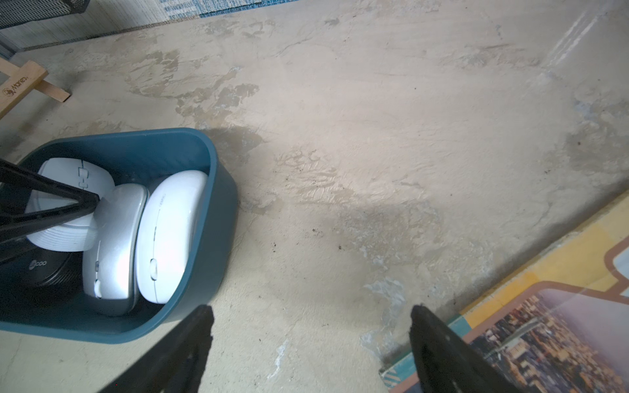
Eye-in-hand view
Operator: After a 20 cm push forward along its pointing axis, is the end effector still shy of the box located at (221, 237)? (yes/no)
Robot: No.
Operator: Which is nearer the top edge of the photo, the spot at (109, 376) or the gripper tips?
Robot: The gripper tips.
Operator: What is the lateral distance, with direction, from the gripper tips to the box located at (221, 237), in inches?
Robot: 3.3 in to the left.
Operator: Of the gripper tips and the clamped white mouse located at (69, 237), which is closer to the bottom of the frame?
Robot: The gripper tips.
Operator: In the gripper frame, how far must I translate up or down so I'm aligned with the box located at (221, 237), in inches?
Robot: 1.4 in down.
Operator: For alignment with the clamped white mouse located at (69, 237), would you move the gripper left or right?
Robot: Left.
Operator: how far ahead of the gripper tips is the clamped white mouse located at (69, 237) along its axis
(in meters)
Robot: ~0.107 m.
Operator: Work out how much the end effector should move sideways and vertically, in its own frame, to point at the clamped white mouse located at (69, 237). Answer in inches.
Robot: 9.2 in to the left and 1.6 in down.
